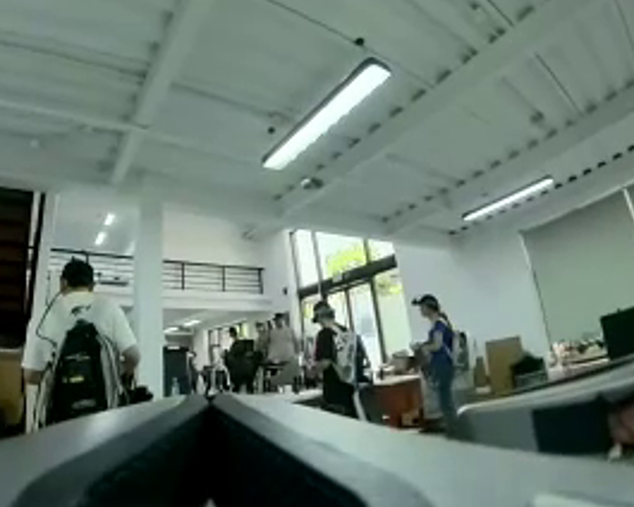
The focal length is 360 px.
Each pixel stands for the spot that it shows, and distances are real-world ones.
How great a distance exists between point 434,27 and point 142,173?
2.571 m

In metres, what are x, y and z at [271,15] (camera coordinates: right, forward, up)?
(-0.179, 1.707, 1.280)

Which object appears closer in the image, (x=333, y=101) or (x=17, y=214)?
(x=333, y=101)

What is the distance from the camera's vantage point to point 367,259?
5493 mm

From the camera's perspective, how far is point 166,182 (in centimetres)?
305.9

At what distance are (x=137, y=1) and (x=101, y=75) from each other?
0.610 m

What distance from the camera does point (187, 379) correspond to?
296.8 cm

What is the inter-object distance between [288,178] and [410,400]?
112.41 inches

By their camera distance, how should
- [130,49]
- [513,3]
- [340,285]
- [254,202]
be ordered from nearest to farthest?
[130,49]
[513,3]
[254,202]
[340,285]

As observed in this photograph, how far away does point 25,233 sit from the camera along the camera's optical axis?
2688mm

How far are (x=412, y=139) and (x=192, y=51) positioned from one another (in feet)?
6.979

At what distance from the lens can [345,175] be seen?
3254 mm

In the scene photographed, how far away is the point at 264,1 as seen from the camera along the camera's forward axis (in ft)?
5.286

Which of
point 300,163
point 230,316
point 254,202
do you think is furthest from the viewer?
point 230,316

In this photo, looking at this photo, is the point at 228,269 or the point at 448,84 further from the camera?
the point at 228,269

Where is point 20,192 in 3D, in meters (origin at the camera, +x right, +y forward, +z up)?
(-2.670, 2.513, 0.520)

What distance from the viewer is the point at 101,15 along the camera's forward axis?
1.385m

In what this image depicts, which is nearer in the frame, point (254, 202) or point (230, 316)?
point (254, 202)

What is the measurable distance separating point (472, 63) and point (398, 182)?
5.955 ft

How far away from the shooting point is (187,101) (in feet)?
7.235

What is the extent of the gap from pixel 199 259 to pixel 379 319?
2882mm

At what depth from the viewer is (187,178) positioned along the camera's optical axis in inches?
125.92

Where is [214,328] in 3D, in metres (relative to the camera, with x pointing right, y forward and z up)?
(-1.390, 4.889, -1.082)
